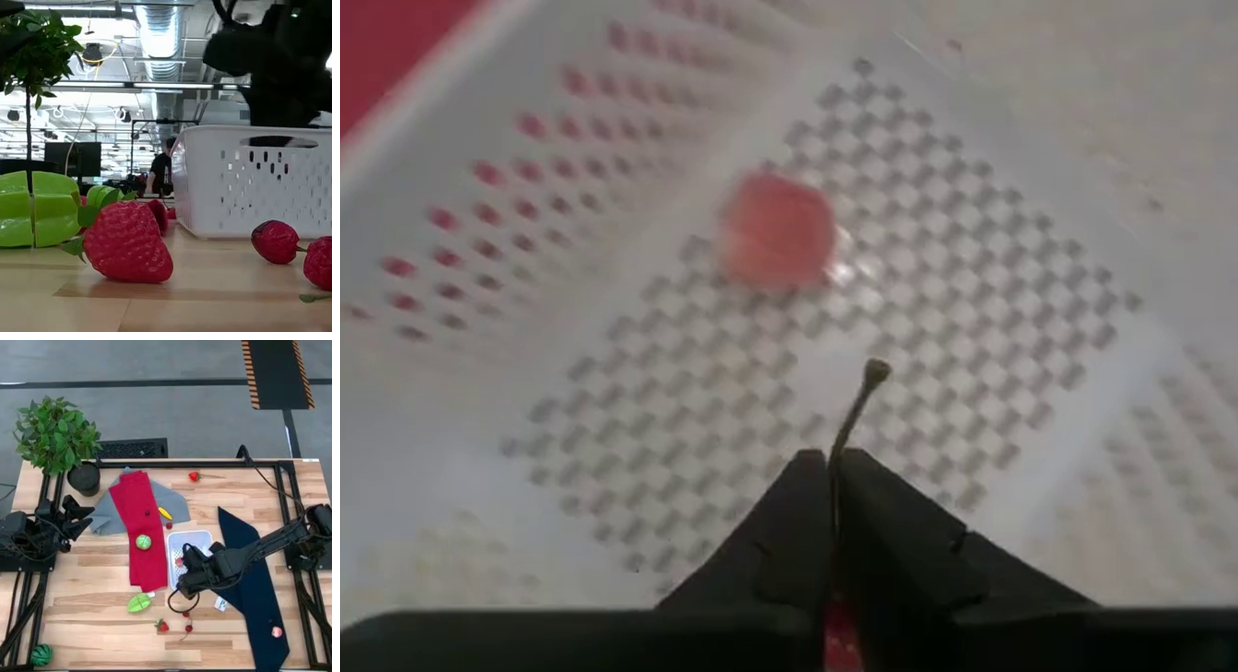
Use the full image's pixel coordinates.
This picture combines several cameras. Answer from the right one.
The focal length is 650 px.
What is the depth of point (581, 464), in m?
0.172
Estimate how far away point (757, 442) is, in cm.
17.3
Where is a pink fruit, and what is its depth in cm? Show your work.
Pixel: (780, 227)
Endpoints: (760, 290), (795, 182)
Apparent size = √((795 − 760)² + (290 − 182)²) = 114 px
Real size ≈ 2.9 cm
Depth = focal length × real size ÷ apparent size = 650 × 2.9 ÷ 114 = 16.5 cm
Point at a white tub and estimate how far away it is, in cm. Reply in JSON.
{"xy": [1065, 496], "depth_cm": 17.5}
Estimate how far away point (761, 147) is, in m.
0.180
